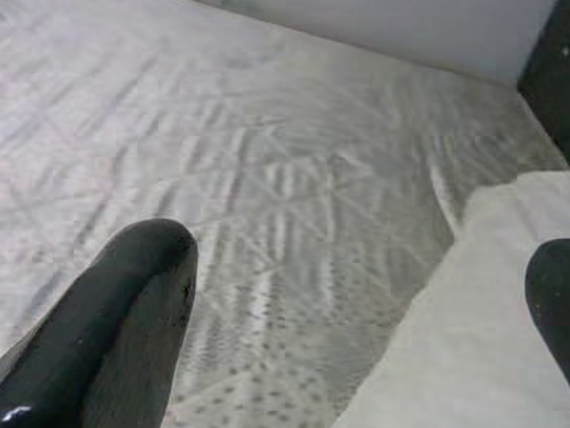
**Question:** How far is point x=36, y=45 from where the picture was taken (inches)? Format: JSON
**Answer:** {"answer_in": 36}

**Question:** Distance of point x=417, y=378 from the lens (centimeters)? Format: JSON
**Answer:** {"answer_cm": 38}

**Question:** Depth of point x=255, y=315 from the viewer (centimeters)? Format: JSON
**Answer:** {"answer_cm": 55}

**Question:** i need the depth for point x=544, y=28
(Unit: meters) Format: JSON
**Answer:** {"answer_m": 1.21}

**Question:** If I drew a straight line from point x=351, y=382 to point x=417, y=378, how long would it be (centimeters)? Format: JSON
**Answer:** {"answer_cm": 14}

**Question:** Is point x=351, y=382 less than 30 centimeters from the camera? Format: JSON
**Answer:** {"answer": false}

